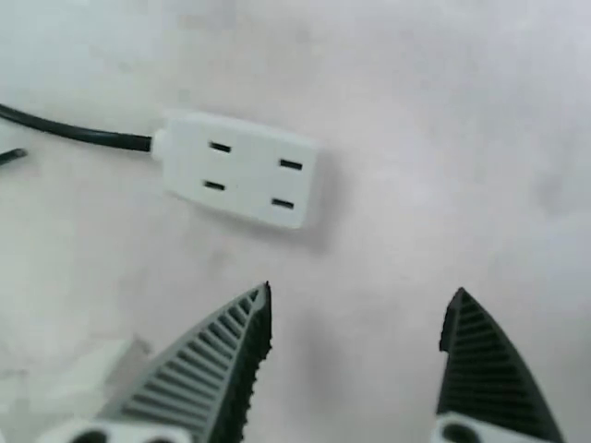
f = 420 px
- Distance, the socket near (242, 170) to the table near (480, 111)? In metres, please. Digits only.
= 0.070
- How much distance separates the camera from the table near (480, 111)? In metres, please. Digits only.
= 0.118
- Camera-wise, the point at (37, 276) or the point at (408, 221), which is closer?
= point at (408, 221)
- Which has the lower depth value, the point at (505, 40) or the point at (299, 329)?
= point at (505, 40)
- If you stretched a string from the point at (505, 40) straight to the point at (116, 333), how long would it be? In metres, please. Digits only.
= 0.159
